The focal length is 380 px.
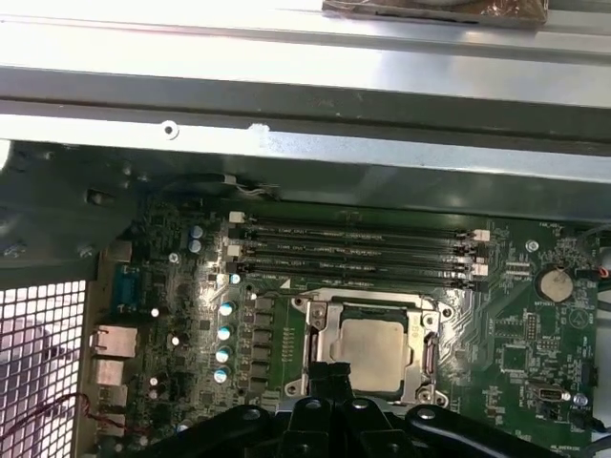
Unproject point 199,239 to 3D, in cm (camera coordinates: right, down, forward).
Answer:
(-6.7, 0.4, 24.2)

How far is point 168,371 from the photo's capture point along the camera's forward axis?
0.24 meters

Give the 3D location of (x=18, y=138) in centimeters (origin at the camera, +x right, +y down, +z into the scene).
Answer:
(-7.4, -2.4, 9.7)

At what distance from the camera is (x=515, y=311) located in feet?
0.78

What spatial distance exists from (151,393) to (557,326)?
25.6cm

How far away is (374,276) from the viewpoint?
23.9 cm

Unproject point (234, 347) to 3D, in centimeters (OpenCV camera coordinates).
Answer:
(-4.3, 7.2, 23.9)

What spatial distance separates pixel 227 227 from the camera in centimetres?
24.3

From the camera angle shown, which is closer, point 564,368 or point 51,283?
point 51,283

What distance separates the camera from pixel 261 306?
0.23 meters

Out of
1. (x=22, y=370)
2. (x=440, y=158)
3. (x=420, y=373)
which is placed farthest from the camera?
(x=420, y=373)

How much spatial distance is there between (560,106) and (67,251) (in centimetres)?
18.7

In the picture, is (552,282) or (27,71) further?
(552,282)

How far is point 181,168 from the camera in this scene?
0.18 metres

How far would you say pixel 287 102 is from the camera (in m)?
0.09

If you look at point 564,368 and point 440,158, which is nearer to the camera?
point 440,158

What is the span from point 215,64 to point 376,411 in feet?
0.83

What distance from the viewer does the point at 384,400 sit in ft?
0.76

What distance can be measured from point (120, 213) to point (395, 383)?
183 mm

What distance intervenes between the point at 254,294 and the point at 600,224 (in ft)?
0.72

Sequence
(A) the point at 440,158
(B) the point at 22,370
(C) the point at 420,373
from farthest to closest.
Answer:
(C) the point at 420,373
(B) the point at 22,370
(A) the point at 440,158

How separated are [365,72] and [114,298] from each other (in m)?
0.23

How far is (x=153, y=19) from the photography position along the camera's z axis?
27.3cm
